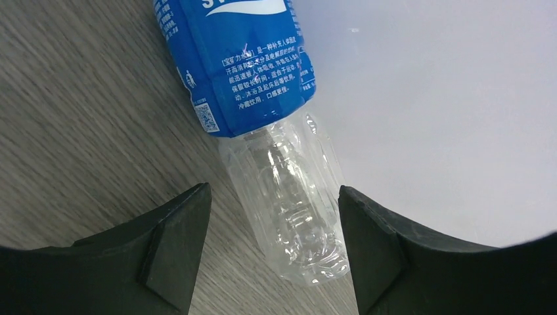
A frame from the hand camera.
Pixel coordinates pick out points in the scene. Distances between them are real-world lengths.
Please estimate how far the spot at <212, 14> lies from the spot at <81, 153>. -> My estimate is 0.078 m.
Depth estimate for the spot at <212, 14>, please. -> It's about 0.102 m away.
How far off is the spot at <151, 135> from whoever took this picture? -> Around 0.137 m.
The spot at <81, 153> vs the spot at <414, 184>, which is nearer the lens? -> That would be the spot at <81, 153>.
